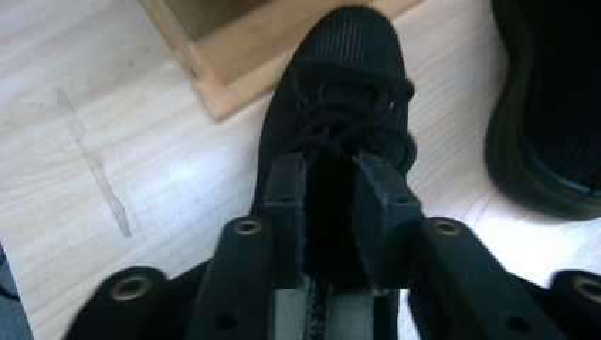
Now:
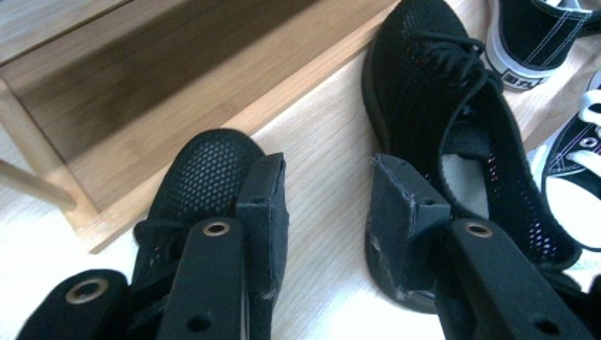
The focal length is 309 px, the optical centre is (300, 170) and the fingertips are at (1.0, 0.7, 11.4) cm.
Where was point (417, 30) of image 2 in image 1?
out of view
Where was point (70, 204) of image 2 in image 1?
[199, 75]
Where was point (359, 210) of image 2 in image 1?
[478, 115]
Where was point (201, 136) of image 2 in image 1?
[337, 13]
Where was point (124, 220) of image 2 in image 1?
[248, 94]
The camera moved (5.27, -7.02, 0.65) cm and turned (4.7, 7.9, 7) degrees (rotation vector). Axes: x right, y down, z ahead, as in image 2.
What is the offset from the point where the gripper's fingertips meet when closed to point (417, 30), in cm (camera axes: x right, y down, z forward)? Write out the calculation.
Match in image 1: out of view, so can't triangulate
Estimated depth ≈ 24.7 cm
Right of the camera = (x − centre x) × depth ÷ focal length = (417 − 300) × 24.7 ÷ 309 = 9.4 cm
Down from the camera = (y − centre y) × depth ÷ focal length = (30 − 170) × 24.7 ÷ 309 = -11.2 cm
From the fingertips = (right, down, depth) − fingertips = (9.4, -11.2, 24.7) − (1.0, 0.7, 11.4) = (8.4, -11.9, 13.3) cm
Would closing now pinch that exact spot? no
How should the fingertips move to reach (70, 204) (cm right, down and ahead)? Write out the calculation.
Match in image 1: (199, 75)
Lens distortion: small
Without the rotation = (199, 75) rotated by (-4.7, -7.9, -7) degrees = (142, 113)
Disparity in y = 113 − 204 = -91 px
Pixels from centre = 113 − 170 = -57 px
Depth = (focal length × move down − pixels from centre × move ahead) ÷ disparity = (309 × (-7.02) − (-57) × 0.65) ÷ (-91) = (-2169.18 − (-37.05)) ÷ (-91) = -2132.13 ÷ (-91) = 23.4 cm
Right of the camera ≈ -17.7 cm
Down from the camera ≈ 2.6 cm
From the fingertips = (right, down, depth) − fingertips = (-17.7, 2.6, 23.4) − (1.0, 0.7, 11.4) = (-18.7, 1.9, 12.0) cm
Would closing now pinch that exact spot? no
